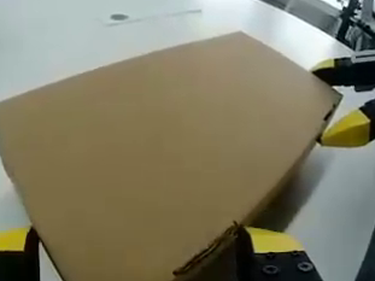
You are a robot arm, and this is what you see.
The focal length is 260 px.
Operator: From where this photo was taken, how far away is the box at x=154, y=162? I need it in millimetres. Number only.
Robot: 138
Operator: What's the distance to the point at x=175, y=149 from the camera position? I need it in millimetres. Number only.
Robot: 147
Operator: distance camera the point at x=216, y=107
I need it in millimetres. Number only.
Robot: 183
